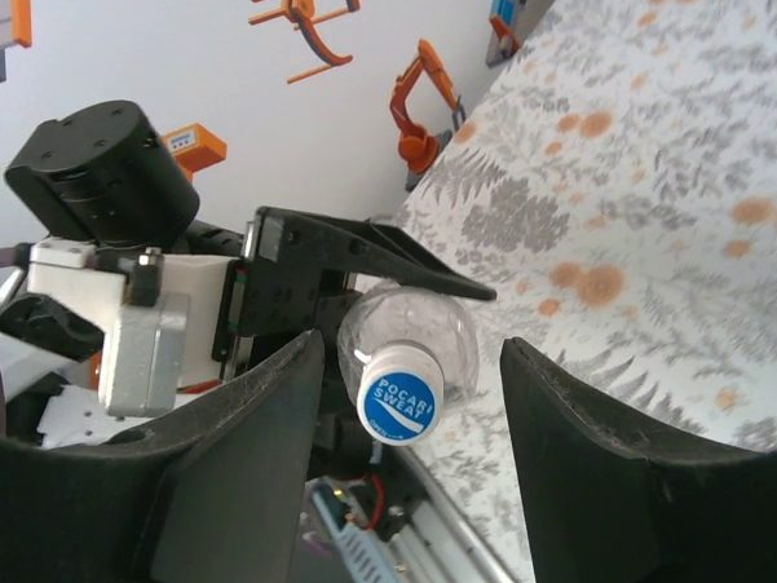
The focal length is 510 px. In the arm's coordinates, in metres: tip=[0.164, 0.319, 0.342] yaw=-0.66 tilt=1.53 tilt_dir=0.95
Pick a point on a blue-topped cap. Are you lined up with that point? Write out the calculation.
Blue-topped cap: pixel (398, 393)
Going straight down, the gripper lands at: (708, 529)
Gap right in the picture ≈ -0.022 m
Gap up in the picture ≈ -0.002 m
Picture right, in the arm's axes = (cos(yaw), sin(yaw)) = (cos(-0.66), sin(-0.66)) = (0.790, -0.613)
Picture up, in the arm's axes = (-sin(yaw), cos(yaw)) = (0.613, 0.790)
Move = gap right × picture right + gap up × picture up = -0.022 × (0.790, -0.613) + (-0.002) × (0.613, 0.790) = (-0.019, 0.012) m
New position = tip + move = (0.164, 0.319) + (-0.019, 0.012) = (0.145, 0.331) m
Length of the move = √((-0.019)² + 0.012²) = 0.022 m
Lined up (within 0.02 m)? 0.022 ≥ 0.02, so no
